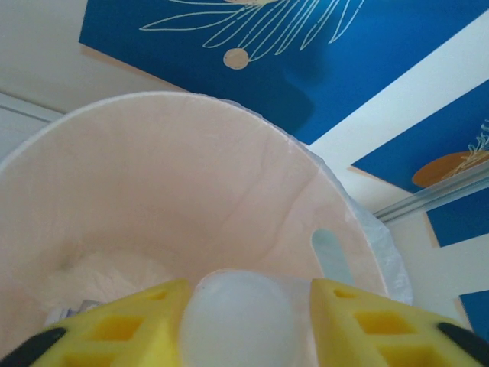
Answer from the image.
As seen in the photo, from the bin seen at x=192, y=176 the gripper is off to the right.
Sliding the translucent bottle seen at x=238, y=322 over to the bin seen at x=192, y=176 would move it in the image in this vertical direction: up.
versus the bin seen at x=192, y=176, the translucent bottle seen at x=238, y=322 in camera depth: closer
